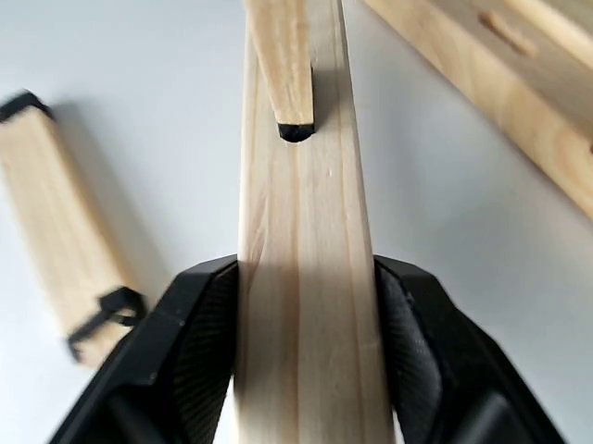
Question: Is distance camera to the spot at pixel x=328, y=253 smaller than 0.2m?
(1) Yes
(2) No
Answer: (1)

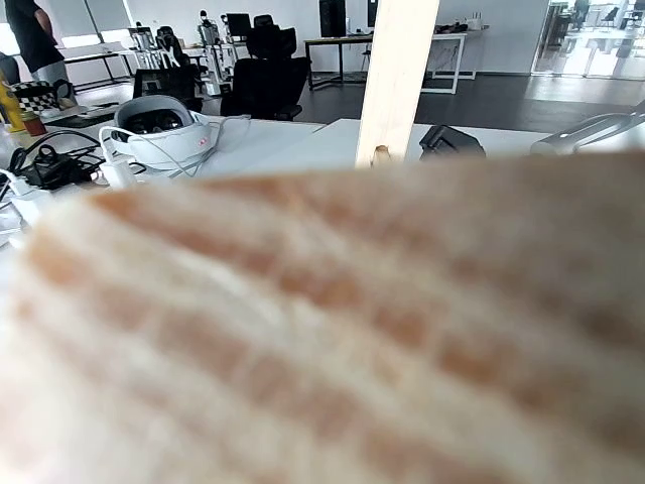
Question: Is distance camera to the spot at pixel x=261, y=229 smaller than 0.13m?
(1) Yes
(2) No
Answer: (1)

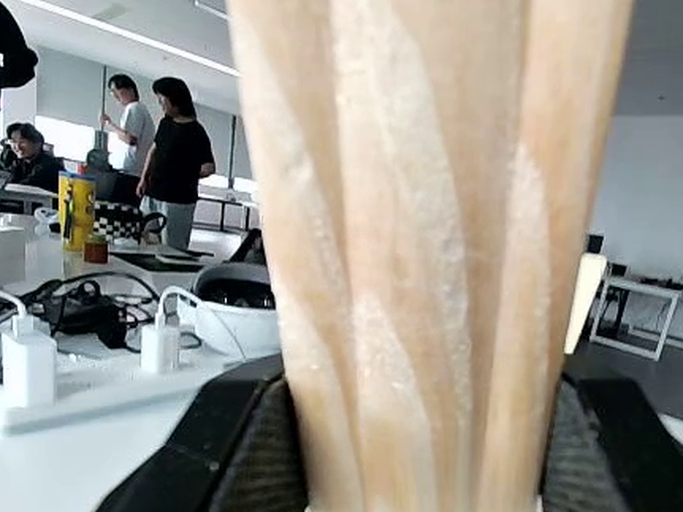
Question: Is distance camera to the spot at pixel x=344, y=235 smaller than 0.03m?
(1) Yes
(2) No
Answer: (2)

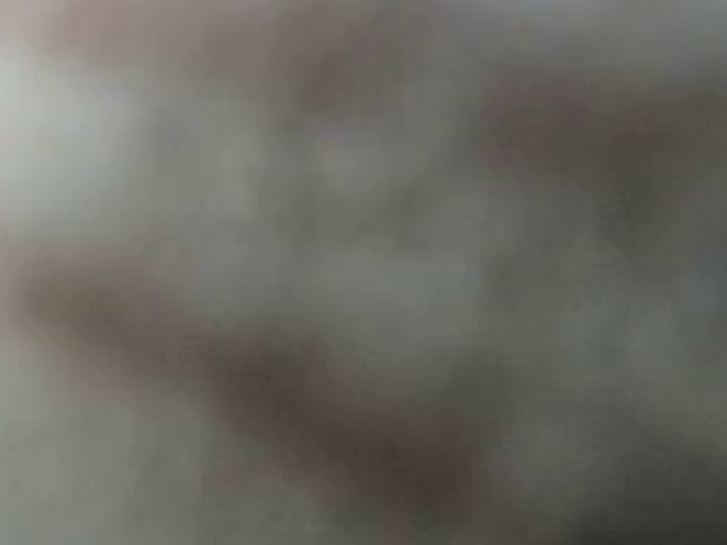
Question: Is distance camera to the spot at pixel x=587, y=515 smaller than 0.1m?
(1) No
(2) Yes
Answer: (2)

